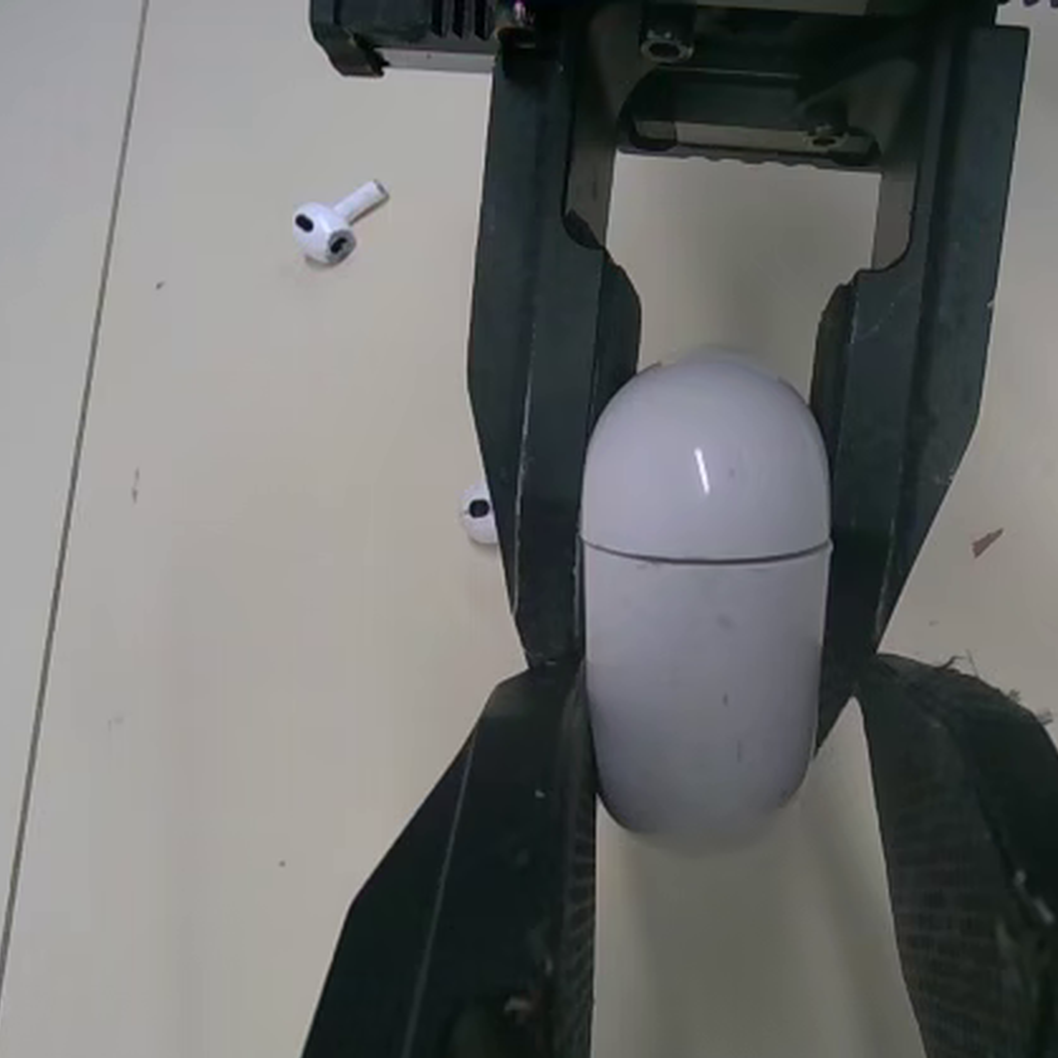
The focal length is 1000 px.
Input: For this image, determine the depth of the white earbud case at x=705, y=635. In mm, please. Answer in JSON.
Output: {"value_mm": 82}
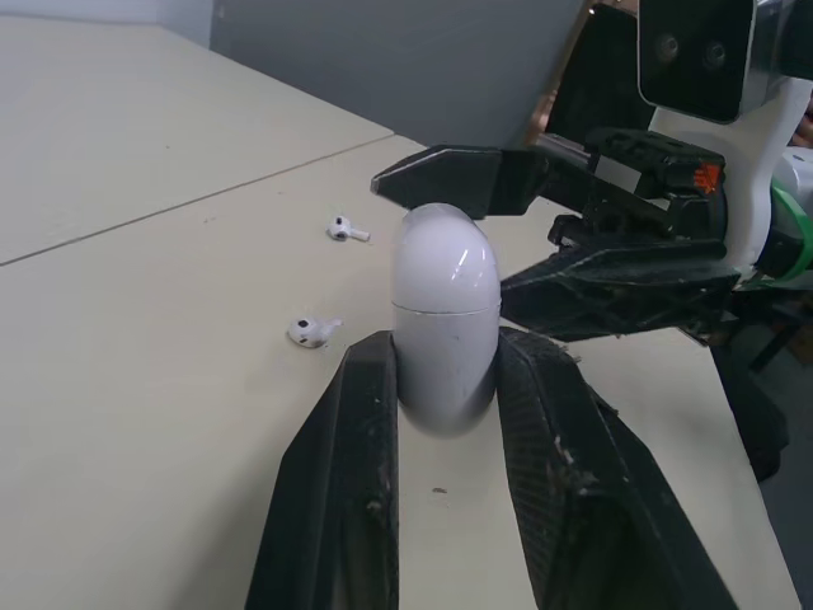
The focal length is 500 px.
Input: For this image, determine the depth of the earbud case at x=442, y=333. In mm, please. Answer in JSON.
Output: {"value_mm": 83}
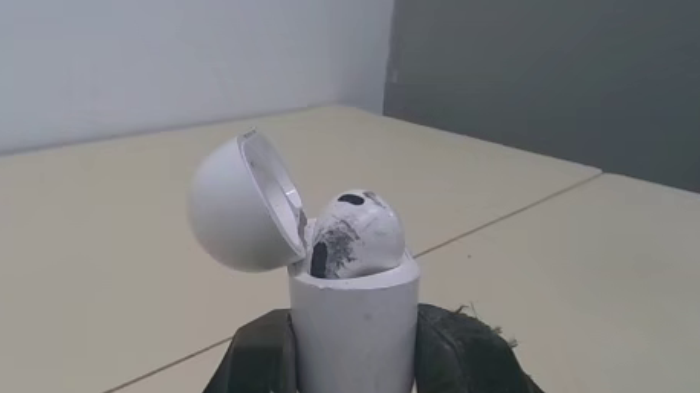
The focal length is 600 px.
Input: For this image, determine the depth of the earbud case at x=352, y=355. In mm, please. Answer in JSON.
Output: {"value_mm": 84}
